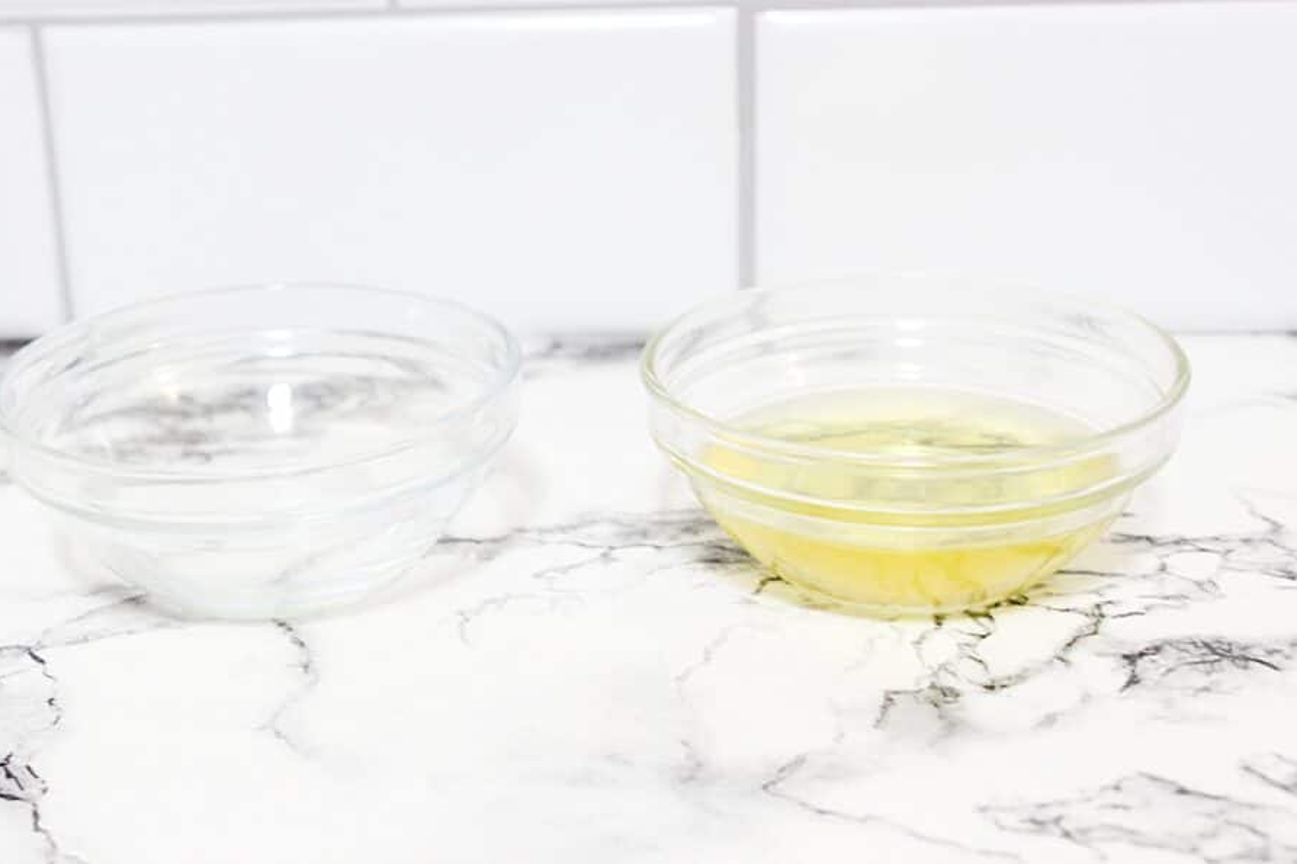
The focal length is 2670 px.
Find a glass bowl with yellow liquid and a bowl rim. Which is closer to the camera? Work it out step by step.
Glass bowl with yellow liquid: at (915, 433), depth: about 52.7 cm
Bowl rim: at (901, 459), depth: about 45.9 cm
Compare the depths: 45.9 < 52.7
Closer to the camera: bowl rim
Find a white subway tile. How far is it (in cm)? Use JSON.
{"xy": [407, 159], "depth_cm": 59.2}
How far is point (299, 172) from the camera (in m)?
0.595
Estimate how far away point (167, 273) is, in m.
0.607
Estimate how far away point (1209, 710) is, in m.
0.445
